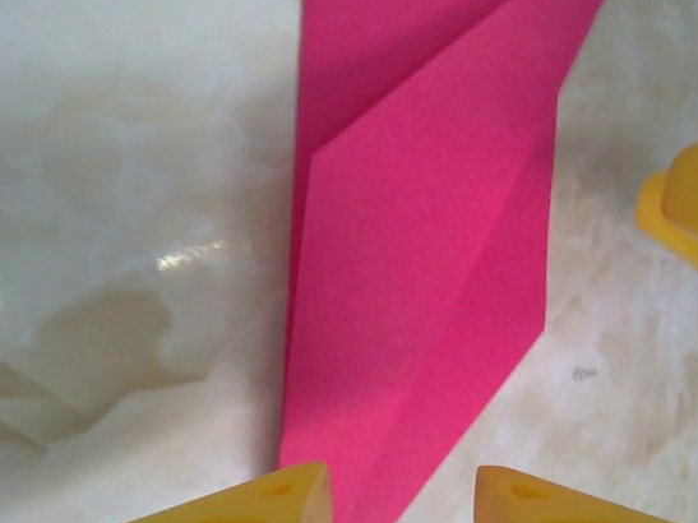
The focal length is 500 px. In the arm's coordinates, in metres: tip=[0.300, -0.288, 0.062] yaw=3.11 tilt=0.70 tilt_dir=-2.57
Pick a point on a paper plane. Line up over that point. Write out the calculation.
Paper plane: pixel (420, 249)
Going straight down, the gripper lands at: (303, 423)
Gap right in the image ≈ 0.037 m
Gap up in the image ≈ 0.046 m
Image right, in the arm's axes = (cos(yaw), sin(yaw)) = (cos(3.11), sin(3.11)) = (-1.000, 0.032)
Image up, in the arm's axes = (-sin(yaw), cos(yaw)) = (-0.032, -1.000)
Move = gap right × image right + gap up × image up = 0.037 × (-1.000, 0.032) + 0.046 × (-0.032, -1.000) = (-0.038, -0.045) m
New position = tip + move = (0.300, -0.288) + (-0.038, -0.045) = (0.262, -0.333) m
Distance to move = √((-0.038)² + (-0.045)²) = 0.059 m
Lined up already (within 0.02 m)? 0.059 ≥ 0.02, so no
